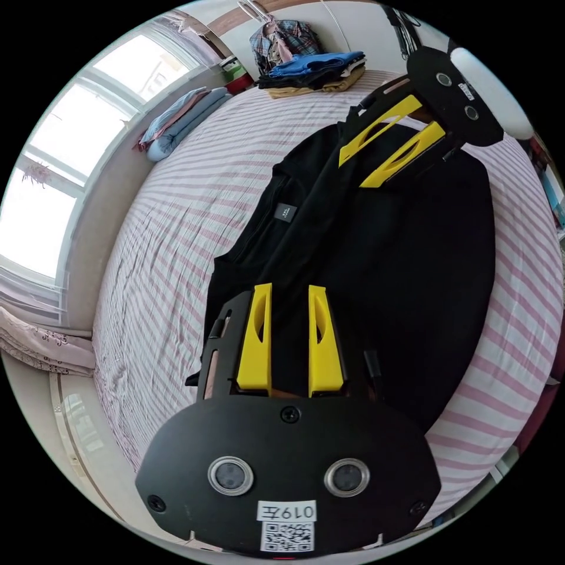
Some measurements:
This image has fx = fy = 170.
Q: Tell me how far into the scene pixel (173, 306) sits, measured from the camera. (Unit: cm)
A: 31.4
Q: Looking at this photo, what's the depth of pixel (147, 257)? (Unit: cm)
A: 40.6
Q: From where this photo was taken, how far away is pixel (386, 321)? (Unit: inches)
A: 6.0
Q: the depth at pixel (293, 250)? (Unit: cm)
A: 20.1
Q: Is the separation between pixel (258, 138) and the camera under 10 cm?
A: Nope.
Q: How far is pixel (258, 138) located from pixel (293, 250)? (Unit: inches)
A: 14.4
